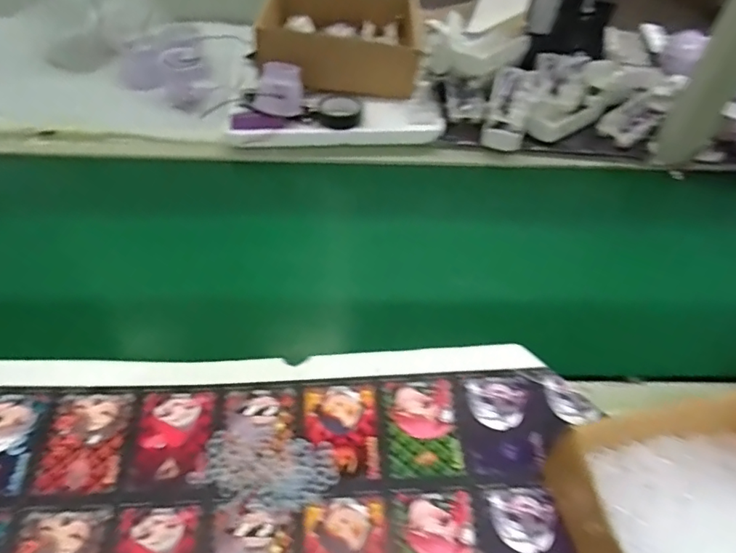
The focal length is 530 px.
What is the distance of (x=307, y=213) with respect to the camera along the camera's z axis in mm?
722

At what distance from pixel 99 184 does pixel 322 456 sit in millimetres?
446

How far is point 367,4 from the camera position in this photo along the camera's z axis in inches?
30.42

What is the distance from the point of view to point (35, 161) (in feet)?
1.980

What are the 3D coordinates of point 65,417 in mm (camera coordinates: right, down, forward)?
(-243, 113, 418)

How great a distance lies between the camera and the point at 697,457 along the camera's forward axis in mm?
392

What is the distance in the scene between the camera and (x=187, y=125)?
693mm

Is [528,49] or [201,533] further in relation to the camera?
[528,49]

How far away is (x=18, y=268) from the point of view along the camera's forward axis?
627mm

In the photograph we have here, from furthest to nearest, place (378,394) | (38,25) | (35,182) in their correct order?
(38,25) → (35,182) → (378,394)

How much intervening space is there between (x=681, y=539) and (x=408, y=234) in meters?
0.480

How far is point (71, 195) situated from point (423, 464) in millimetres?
517

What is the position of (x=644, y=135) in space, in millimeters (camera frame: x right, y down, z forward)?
(354, -180, 686)

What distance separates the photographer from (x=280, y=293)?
2.385ft

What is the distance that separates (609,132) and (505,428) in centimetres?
44.7

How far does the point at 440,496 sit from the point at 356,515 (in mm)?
65

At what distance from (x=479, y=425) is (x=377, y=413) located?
0.085 metres

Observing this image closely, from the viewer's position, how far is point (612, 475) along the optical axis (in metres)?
0.381

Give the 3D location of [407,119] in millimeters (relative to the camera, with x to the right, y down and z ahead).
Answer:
(50, -200, 676)

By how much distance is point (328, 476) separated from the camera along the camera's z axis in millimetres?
405

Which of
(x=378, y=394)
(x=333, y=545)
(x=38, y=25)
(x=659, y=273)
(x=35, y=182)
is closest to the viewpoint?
(x=333, y=545)

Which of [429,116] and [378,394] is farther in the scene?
[429,116]

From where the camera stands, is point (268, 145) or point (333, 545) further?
point (268, 145)
